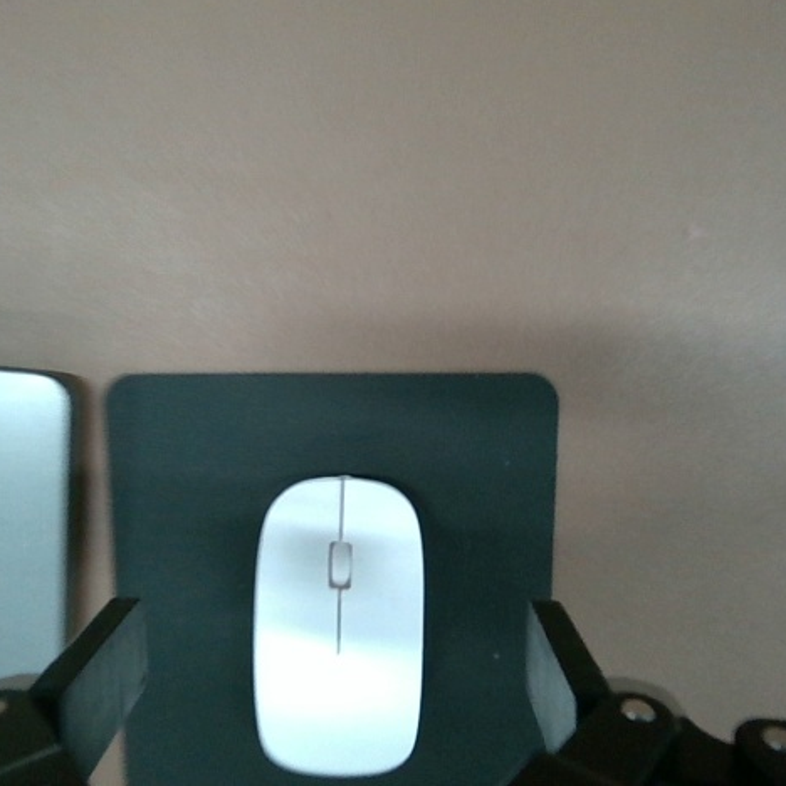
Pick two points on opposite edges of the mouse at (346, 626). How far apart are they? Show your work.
Actual span ≈ 5.9 cm
Edges: (254, 626), (422, 626)
Span in the image = 422 - 254 = 168 px
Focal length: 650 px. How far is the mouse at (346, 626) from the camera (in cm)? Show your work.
Distance from the camera = focal length × actual span / span in the image = 650 × 5.9 / 168 = 22.8 cm
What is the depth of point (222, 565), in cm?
24.1
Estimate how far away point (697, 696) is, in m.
0.248
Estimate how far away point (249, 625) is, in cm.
24.4
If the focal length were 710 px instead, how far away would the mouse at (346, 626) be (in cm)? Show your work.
Distance from the camera = focal length × actual span / span in the image = 710 × 5.9 / 168 = 24.9 cm
